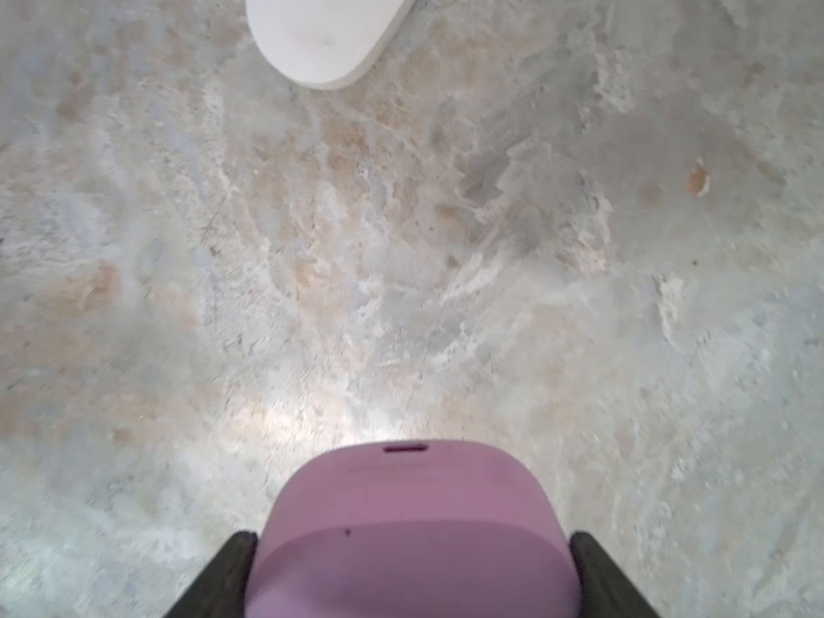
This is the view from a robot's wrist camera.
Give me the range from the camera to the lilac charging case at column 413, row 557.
7.6 cm
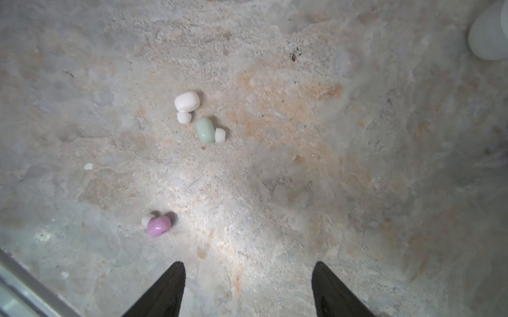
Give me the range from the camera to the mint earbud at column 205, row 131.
15.2 cm
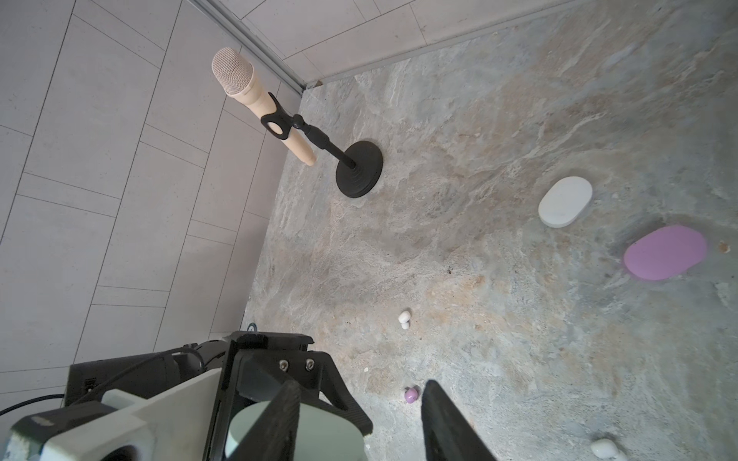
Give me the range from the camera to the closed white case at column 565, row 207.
31.0 cm
